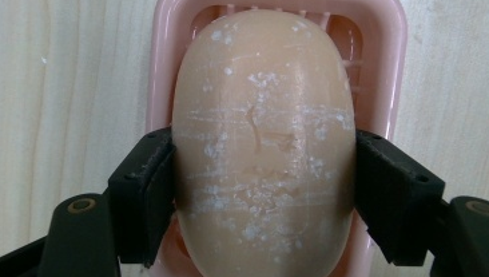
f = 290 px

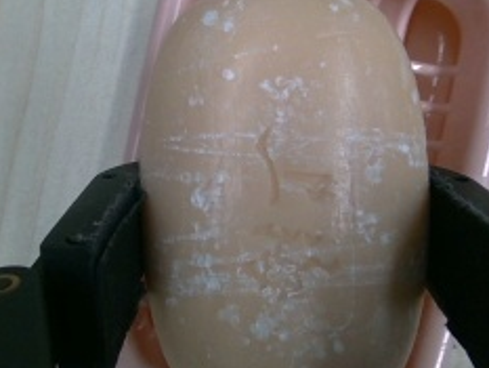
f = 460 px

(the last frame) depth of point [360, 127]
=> 77 mm
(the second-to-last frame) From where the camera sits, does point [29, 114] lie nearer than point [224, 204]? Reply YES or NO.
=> NO
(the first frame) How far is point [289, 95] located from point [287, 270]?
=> 47 mm
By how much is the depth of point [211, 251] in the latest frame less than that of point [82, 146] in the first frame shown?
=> 58 mm
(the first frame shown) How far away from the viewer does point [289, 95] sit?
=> 75 mm
